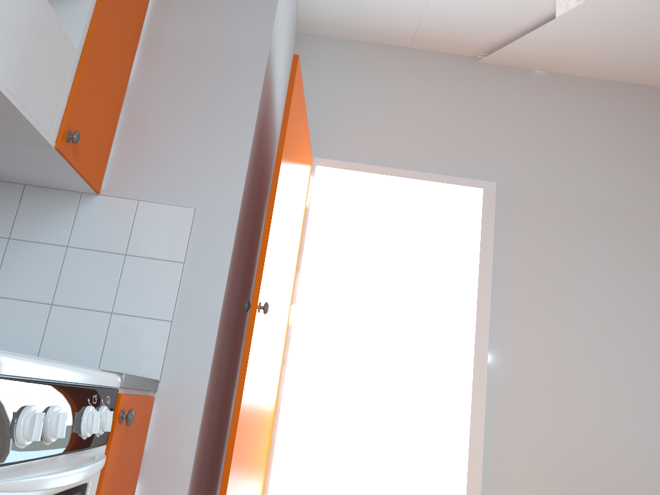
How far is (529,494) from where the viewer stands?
8.21 ft

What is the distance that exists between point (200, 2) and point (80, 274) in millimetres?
1067

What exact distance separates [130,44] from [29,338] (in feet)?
3.32

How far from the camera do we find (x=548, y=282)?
9.10ft

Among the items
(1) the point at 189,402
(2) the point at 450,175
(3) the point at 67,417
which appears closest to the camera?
(3) the point at 67,417

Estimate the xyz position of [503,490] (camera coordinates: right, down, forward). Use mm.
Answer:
(834, 1092, 2505)

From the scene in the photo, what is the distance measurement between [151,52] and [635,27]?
2222 millimetres

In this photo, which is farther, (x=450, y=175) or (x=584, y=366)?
(x=450, y=175)

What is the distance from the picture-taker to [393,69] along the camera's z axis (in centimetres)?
308

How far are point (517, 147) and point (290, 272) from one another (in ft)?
4.62

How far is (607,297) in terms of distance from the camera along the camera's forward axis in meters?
2.76

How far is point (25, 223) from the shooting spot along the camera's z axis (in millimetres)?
1822

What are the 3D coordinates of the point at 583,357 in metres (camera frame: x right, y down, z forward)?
(1.27, 0.55, 2.68)

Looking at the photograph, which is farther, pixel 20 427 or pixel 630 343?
pixel 630 343

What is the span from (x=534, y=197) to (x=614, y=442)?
1197 millimetres

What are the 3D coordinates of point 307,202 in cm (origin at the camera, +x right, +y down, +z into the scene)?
(-3, -19, 282)

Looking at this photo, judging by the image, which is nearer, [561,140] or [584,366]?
[584,366]

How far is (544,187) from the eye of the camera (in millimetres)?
2912

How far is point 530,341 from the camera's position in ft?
8.83

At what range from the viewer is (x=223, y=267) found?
1.81 metres

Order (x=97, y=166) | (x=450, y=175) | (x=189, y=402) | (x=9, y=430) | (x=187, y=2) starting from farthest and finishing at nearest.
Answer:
(x=450, y=175)
(x=187, y=2)
(x=97, y=166)
(x=189, y=402)
(x=9, y=430)

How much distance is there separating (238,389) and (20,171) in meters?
0.94

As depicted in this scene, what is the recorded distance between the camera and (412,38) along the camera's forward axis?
304 cm
